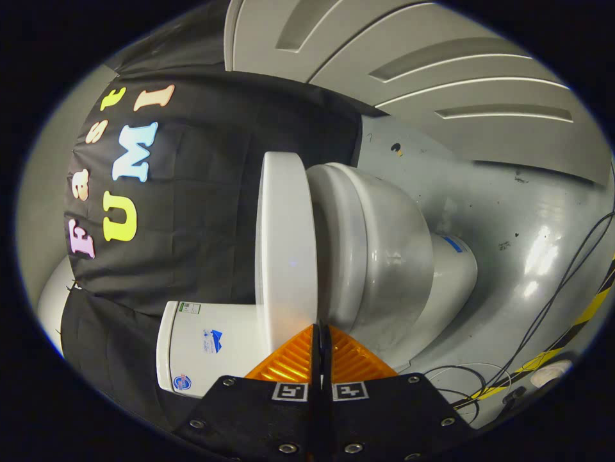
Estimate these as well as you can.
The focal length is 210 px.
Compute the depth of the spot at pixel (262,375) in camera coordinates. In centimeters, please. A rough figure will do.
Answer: It's roughly 8 cm from the lens.
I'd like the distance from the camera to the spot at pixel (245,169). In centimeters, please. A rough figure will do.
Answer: 93 cm, roughly.
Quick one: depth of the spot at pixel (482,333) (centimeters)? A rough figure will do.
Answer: Looks like 27 cm.
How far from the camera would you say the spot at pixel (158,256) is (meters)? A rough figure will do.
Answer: It's 0.93 m away.
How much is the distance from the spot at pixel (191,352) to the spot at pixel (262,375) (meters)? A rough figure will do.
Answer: 0.46 m or so.
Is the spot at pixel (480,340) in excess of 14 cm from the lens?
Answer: yes
